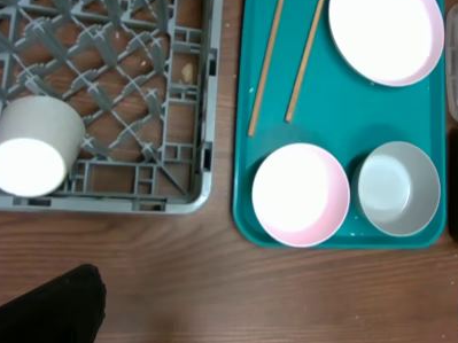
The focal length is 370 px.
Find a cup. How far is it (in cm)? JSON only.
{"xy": [41, 129], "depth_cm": 32.1}
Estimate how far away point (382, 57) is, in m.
0.534
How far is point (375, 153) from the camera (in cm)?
49.5
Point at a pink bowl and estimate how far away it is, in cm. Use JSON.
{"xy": [301, 194], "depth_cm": 46.3}
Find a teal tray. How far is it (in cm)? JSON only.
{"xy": [357, 114], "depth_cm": 52.0}
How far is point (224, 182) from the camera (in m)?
0.463
